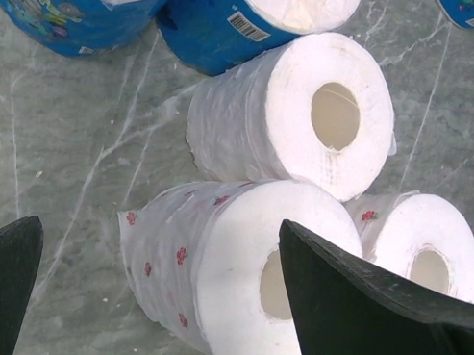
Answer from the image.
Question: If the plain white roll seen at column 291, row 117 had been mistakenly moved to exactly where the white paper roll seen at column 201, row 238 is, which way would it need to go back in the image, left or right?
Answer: right

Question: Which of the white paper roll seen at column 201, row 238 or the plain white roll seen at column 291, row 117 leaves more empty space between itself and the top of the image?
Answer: the white paper roll

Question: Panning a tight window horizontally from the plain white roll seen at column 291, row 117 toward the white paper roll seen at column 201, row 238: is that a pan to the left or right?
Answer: left

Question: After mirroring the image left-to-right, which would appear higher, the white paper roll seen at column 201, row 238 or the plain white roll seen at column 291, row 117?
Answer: the plain white roll

